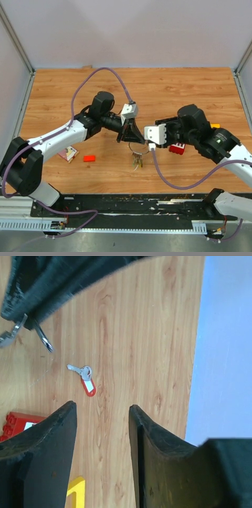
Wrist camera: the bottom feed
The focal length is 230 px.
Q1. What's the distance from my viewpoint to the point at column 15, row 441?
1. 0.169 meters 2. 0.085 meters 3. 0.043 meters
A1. 2

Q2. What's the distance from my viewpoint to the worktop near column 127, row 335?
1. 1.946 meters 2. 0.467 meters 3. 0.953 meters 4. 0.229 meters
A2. 2

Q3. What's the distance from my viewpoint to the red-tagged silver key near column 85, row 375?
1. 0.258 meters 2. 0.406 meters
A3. 2

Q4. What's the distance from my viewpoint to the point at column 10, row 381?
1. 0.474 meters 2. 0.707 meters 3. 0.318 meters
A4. 3

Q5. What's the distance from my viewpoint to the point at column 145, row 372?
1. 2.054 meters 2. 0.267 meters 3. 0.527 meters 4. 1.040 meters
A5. 3

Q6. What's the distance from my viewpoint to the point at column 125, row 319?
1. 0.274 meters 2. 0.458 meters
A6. 2

